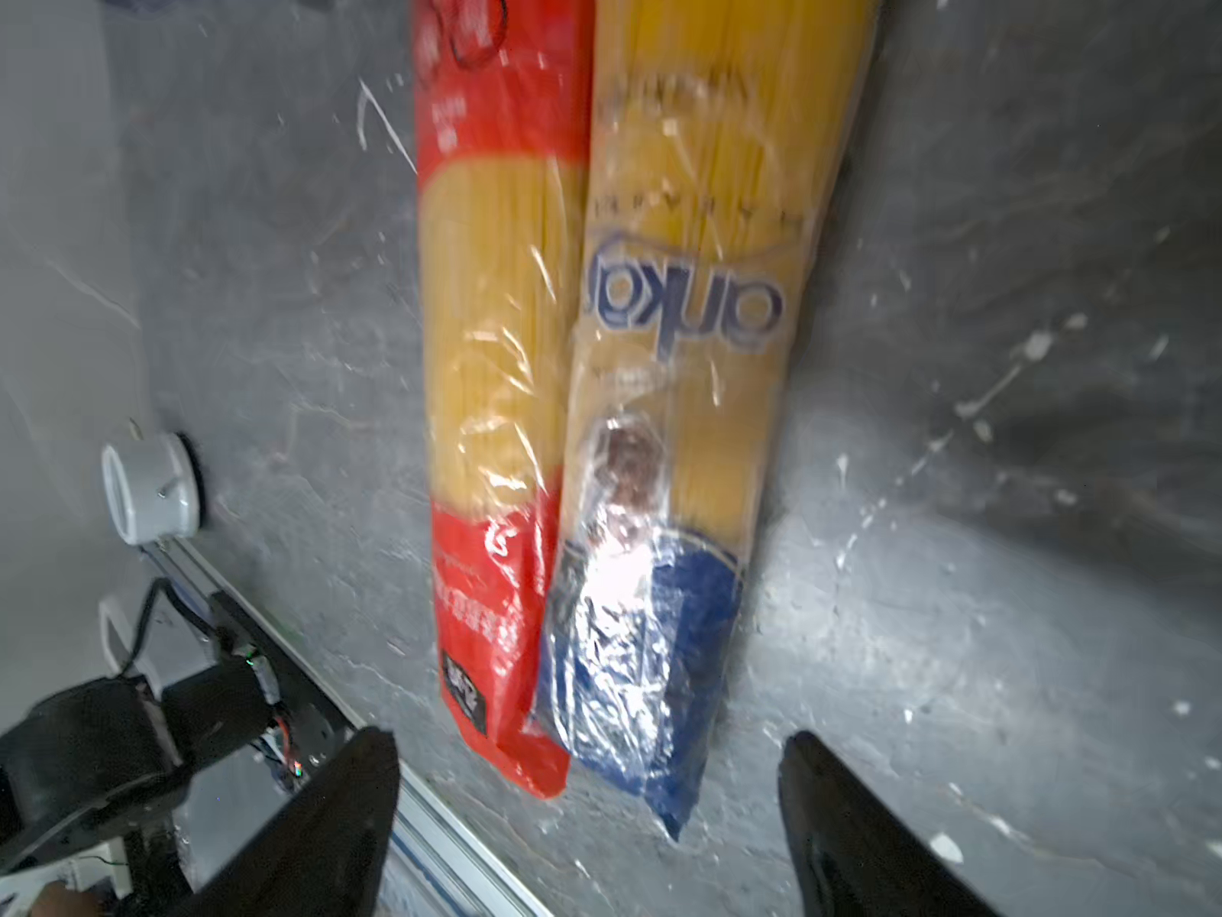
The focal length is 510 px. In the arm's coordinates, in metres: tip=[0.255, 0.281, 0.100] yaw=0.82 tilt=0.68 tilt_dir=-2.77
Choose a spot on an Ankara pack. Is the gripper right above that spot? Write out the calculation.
Ankara pack: at (680, 412)
Where the gripper would land: (716, 610)
Offset right in the image ~ -0.009 m
Offset up in the image ~ 0.053 m
Image right, in the arm's axes = (cos(yaw), sin(yaw)) = (cos(0.82), sin(0.82)) = (0.682, 0.731)
Image up, in the arm's axes = (-sin(yaw), cos(yaw)) = (-0.731, 0.682)
Move = offset right * image right + offset up * image up = -0.009 * (0.682, 0.731) + 0.053 * (-0.731, 0.682) = (-0.045, 0.030) m
Target = tip + move = (0.255, 0.281) + (-0.045, 0.030) = (0.210, 0.311) m
Distance to move = sqrt((-0.045)**2 + 0.030**2) = 0.054 m
Lined up (within 0.02 m)? 0.054 >= 0.02, so no
